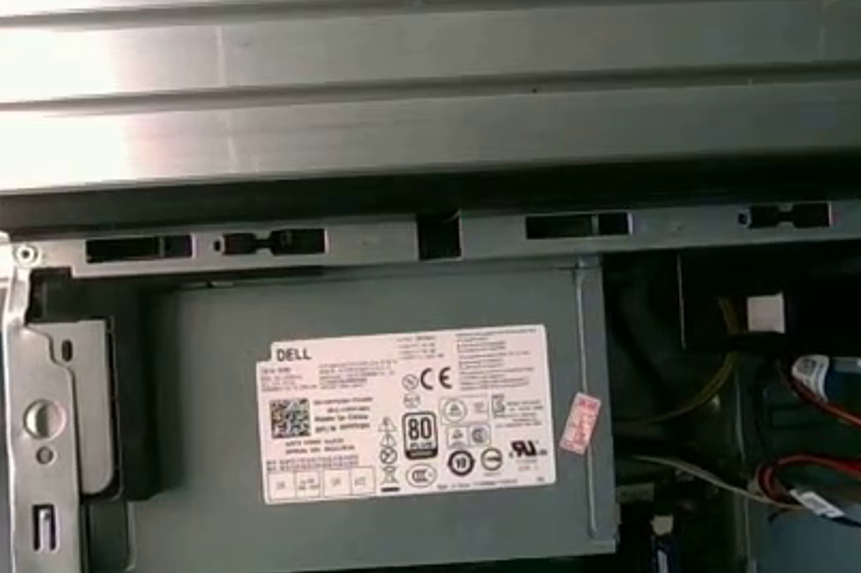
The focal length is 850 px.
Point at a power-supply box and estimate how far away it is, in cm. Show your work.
Position in the image: (379, 417)
Edges: (157, 430), (603, 405)
Size in the image = √((603 - 157)² + (430 - 405)²) = 447 px
Real size ≈ 11.8 cm
Distance = focal length · real size / size in the image = 850 · 11.8 / 447 = 22.4 cm
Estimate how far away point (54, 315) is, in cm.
21.1
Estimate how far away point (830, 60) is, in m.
0.389
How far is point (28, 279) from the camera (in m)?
0.212
